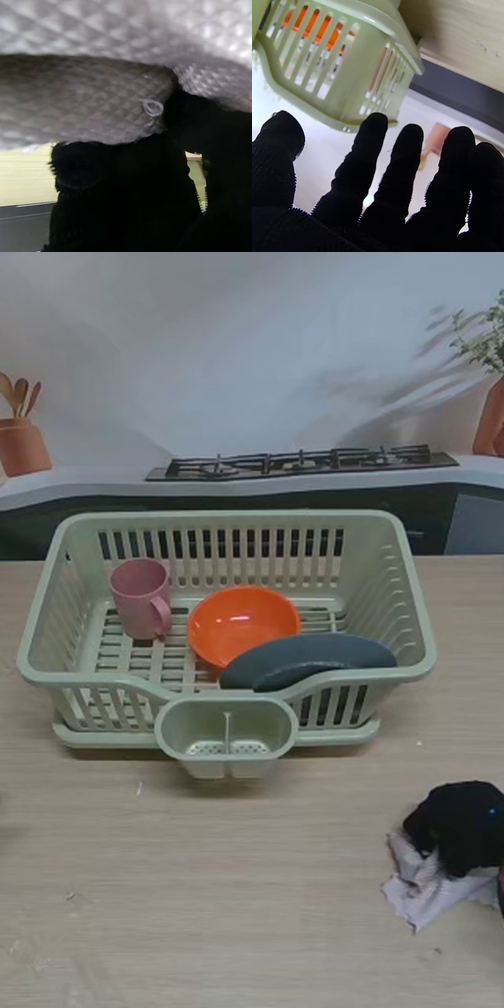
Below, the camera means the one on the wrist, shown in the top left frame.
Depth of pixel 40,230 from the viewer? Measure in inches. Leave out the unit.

20.8

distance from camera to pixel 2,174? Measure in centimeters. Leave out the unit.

22.9

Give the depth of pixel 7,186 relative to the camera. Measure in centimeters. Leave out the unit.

28.1

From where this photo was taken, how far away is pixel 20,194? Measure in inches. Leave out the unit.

13.6

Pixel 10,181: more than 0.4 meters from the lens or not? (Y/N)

N

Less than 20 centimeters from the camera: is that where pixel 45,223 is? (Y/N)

N

